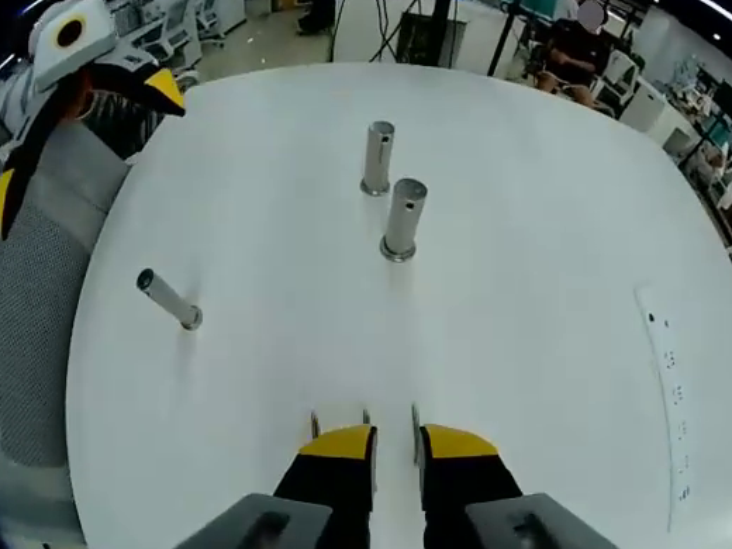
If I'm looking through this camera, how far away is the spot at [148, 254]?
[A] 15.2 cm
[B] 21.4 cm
B

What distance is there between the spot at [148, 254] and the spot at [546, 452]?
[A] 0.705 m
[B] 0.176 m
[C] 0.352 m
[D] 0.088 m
C

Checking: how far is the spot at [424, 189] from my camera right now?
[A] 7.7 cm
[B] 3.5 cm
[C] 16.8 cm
C

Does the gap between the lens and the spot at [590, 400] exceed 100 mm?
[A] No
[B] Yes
B

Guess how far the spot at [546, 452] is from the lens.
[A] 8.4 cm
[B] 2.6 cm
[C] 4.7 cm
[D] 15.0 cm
D

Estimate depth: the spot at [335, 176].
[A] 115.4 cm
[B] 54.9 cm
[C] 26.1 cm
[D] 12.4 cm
C

